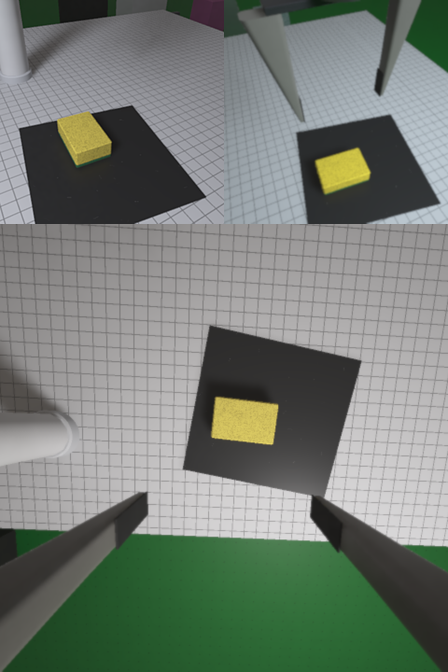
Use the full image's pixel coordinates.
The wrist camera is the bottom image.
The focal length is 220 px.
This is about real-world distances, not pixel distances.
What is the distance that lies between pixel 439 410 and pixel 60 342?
74.1cm

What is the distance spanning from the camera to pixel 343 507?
1.444 feet

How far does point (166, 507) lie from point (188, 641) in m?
1.181

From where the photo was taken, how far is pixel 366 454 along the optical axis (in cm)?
42.5

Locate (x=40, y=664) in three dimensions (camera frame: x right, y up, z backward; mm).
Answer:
(-993, -1173, -1227)

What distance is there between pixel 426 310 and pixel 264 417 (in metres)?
0.368

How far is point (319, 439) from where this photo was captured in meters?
0.422

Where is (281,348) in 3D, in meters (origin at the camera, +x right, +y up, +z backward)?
(0.109, 0.187, -0.403)

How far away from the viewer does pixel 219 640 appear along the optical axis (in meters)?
1.177

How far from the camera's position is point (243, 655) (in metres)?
1.186

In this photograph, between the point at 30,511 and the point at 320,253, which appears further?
the point at 30,511

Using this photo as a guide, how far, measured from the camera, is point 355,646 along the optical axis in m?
1.159

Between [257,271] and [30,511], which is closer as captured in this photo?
[257,271]

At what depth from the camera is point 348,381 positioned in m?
0.406

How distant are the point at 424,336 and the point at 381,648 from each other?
1603 millimetres

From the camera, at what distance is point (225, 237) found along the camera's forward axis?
38.5cm
